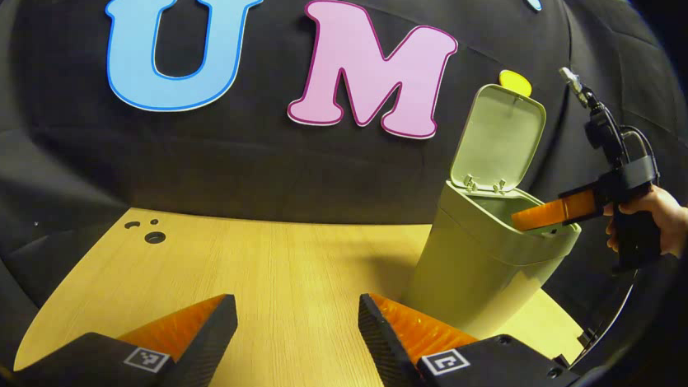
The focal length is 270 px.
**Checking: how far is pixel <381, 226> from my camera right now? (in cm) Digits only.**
80.2

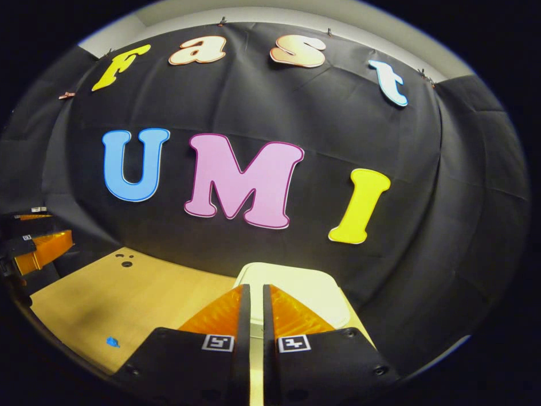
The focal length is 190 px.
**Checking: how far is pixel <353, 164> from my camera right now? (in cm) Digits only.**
53.6

